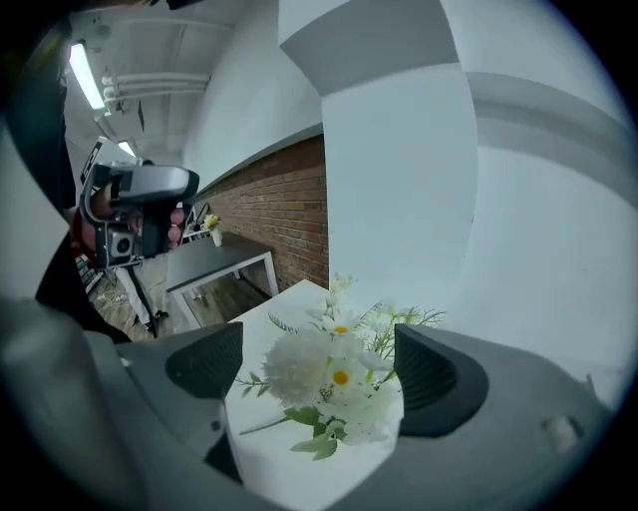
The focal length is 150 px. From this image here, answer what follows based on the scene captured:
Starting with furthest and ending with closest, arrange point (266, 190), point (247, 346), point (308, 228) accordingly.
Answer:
point (266, 190)
point (308, 228)
point (247, 346)

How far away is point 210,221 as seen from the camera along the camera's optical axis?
1.112 meters

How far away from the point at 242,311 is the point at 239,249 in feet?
2.475

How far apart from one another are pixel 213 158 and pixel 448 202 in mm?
1732

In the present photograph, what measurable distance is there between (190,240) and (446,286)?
2.953 m

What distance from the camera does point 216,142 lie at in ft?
3.229

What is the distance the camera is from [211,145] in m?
1.075

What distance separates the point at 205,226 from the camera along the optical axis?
1.107 m

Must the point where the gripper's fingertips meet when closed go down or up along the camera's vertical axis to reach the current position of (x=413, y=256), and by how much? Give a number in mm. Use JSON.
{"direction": "up", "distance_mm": 46}

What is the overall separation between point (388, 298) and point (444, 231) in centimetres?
25.6

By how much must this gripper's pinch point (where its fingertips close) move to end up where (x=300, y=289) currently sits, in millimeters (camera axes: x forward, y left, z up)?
(527, 72, -101)

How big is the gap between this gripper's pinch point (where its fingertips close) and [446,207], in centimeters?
34.1

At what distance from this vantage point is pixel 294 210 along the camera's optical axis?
0.855 m

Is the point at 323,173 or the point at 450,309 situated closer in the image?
the point at 450,309

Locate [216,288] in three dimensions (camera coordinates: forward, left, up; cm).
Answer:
(185.1, 143.5, -48.9)

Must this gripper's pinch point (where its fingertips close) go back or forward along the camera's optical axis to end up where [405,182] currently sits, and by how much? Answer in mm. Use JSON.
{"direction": "forward", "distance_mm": 186}

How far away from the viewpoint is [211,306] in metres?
1.532

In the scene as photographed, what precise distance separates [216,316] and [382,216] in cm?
183.2

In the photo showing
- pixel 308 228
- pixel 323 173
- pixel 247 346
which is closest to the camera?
pixel 247 346

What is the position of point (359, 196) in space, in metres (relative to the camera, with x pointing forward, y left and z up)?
(0.387, -0.110, 0.158)

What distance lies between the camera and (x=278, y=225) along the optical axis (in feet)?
3.306

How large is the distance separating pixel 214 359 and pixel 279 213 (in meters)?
0.980

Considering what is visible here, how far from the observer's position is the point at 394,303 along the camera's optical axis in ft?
1.382

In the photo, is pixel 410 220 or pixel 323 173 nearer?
pixel 410 220

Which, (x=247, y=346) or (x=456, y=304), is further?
(x=247, y=346)

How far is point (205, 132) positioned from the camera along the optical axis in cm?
111.0

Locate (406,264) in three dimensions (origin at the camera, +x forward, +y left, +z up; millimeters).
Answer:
(357, -226, -28)
